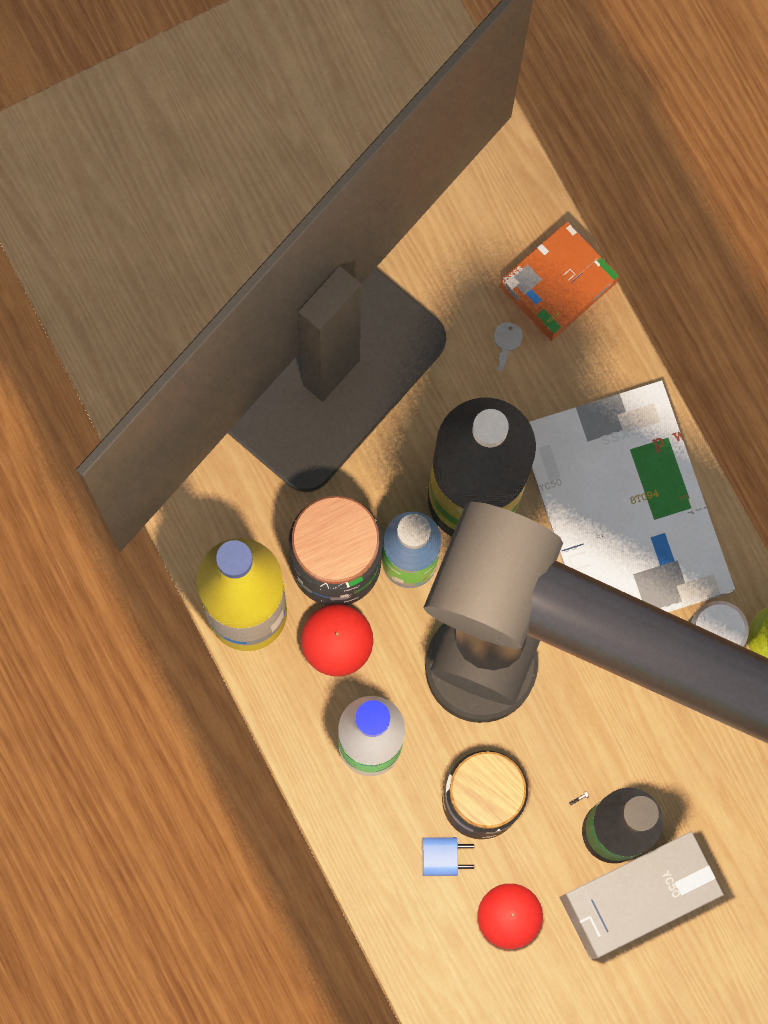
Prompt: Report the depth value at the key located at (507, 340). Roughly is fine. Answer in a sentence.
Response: Measured from the camera, the key located at (507, 340) is 2.5 meters away.

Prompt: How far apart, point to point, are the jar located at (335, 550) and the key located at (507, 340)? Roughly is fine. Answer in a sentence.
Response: The real-world distance between the jar located at (335, 550) and the key located at (507, 340) is approximately 0.3 meters.

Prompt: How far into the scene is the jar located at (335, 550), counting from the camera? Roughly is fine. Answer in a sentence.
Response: The image puts the jar located at (335, 550) at a depth of 2.3 meters.

